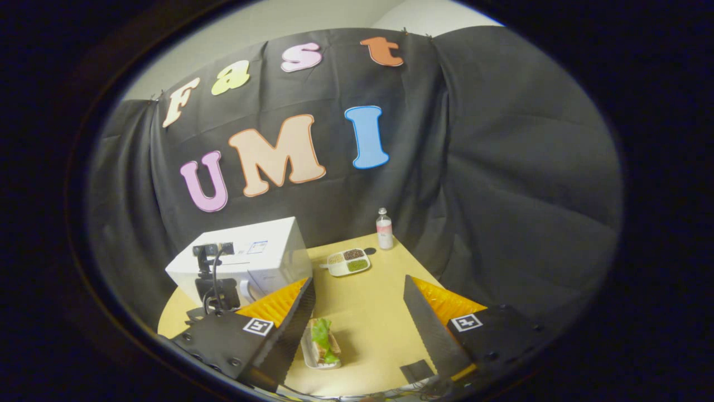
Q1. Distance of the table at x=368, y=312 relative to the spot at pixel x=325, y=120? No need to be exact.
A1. About 79 centimeters

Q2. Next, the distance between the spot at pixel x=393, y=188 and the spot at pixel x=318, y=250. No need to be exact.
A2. About 48 centimeters

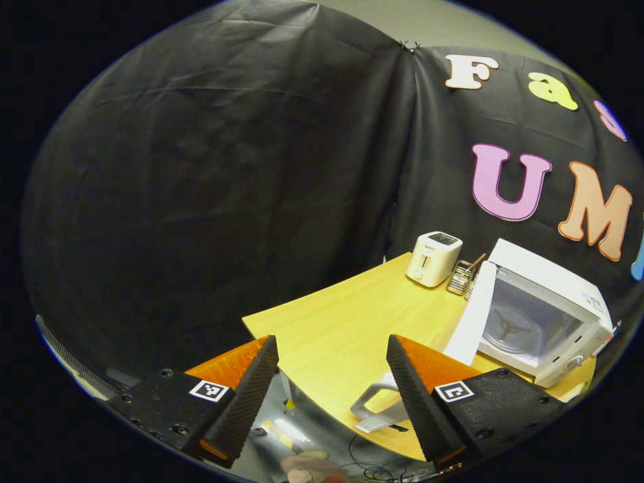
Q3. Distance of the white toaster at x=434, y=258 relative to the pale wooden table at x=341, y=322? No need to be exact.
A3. About 36 centimeters

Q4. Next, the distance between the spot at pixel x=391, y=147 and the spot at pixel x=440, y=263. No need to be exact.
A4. About 57 centimeters

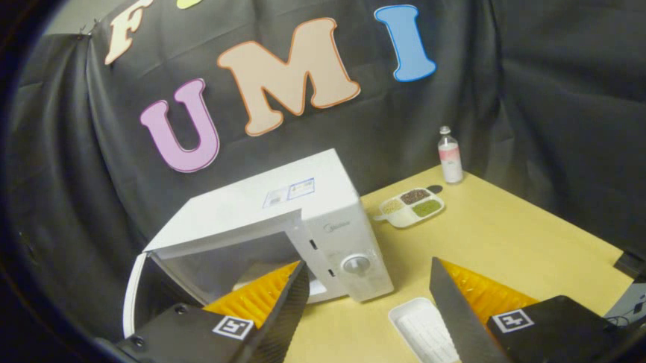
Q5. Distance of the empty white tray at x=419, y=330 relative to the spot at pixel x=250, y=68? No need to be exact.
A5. About 81 centimeters

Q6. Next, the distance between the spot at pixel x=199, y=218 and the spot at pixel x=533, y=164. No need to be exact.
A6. About 112 centimeters

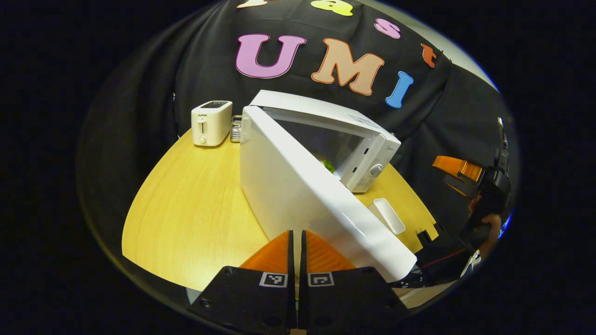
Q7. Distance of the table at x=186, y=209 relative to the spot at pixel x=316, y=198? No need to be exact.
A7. About 33 centimeters

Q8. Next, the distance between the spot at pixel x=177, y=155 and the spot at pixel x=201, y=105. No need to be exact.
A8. About 24 centimeters

